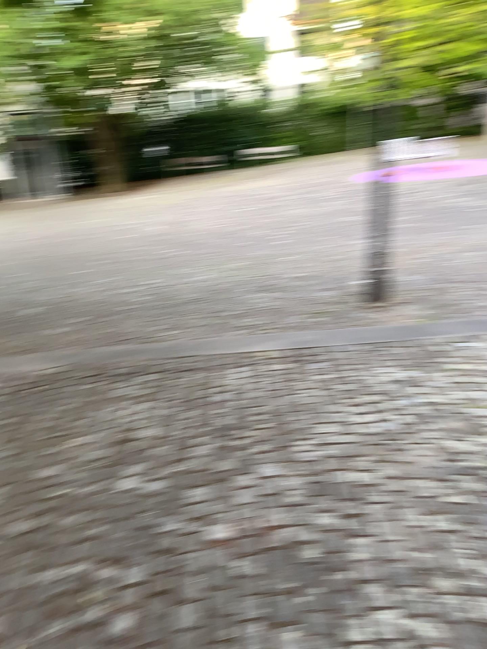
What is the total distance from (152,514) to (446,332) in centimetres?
264

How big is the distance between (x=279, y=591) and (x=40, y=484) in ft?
4.22

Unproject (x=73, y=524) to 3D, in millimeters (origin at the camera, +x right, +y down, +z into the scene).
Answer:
(-705, 834, 2227)

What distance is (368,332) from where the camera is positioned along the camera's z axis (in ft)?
13.7

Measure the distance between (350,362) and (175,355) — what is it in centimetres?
129

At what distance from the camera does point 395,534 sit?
80.2 inches

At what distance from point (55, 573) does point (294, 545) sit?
0.88 m

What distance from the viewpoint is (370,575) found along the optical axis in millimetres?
1859

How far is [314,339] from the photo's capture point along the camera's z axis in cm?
414

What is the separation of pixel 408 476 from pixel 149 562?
45.3 inches

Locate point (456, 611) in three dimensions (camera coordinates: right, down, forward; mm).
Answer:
(663, 903, 1690)

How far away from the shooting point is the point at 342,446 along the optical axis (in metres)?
2.66

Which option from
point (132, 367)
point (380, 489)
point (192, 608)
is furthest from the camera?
point (132, 367)

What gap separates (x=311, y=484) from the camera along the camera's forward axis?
239 centimetres

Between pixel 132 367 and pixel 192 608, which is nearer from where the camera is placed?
pixel 192 608

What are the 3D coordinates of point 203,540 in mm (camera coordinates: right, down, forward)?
(-161, 842, 2092)

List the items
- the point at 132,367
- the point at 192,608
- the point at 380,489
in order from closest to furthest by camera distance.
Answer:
the point at 192,608
the point at 380,489
the point at 132,367

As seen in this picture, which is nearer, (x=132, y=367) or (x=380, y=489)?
(x=380, y=489)

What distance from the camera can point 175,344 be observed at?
428cm

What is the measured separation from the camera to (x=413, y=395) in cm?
307

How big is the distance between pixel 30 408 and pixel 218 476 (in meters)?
1.44

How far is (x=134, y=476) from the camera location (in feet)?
8.32
